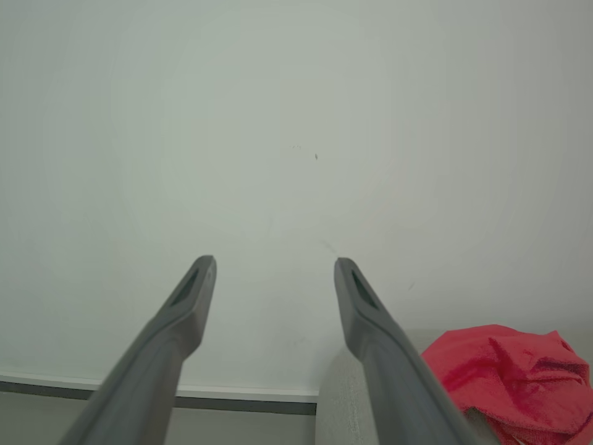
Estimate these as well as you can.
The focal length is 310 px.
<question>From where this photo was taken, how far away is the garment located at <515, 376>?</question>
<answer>27.7 cm</answer>
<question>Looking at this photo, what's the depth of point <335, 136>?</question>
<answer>51.0 cm</answer>
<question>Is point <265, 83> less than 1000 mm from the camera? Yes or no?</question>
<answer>yes</answer>
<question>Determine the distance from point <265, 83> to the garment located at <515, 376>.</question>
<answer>49.5 cm</answer>
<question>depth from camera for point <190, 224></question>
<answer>56.5 cm</answer>
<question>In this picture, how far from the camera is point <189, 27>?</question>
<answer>47.1 cm</answer>
